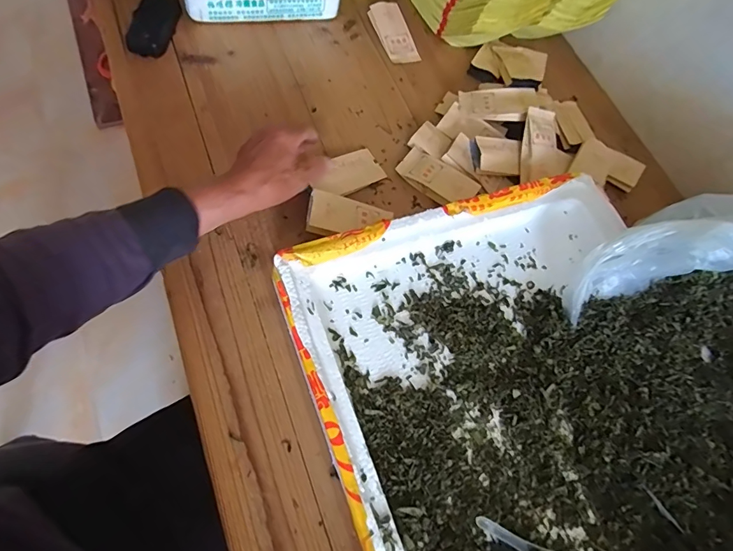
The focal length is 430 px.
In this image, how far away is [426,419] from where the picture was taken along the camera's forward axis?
17.29 inches

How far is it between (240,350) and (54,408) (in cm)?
66.9

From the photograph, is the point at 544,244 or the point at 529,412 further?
the point at 544,244

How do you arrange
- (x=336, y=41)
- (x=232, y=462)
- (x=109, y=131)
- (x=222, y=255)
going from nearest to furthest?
1. (x=232, y=462)
2. (x=222, y=255)
3. (x=336, y=41)
4. (x=109, y=131)

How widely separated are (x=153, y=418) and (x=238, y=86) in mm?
442

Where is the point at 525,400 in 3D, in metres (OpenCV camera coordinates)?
(0.168, 0.132, 0.457)

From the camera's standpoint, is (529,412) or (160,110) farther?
(160,110)

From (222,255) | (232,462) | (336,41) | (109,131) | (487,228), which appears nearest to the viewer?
(232,462)

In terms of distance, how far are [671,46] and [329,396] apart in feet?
2.284

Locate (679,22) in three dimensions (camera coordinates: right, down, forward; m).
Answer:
(0.441, -0.357, 0.617)

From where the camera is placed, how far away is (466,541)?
40.1 centimetres

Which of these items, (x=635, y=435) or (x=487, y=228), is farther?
(x=487, y=228)

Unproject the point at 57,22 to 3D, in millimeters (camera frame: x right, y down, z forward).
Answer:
(-955, -779, 1296)

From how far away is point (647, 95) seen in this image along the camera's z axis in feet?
2.272

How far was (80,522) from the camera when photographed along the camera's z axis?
431mm

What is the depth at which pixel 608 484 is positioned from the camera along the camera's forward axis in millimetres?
440

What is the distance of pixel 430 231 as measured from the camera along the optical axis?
0.507 meters

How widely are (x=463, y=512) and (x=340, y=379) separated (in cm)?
17.2

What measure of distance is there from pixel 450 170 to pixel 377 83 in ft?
0.620

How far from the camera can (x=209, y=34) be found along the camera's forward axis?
0.616 m

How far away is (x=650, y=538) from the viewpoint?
0.424 meters

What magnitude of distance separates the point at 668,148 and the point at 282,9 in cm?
63.4

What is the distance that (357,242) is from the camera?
1.536 ft
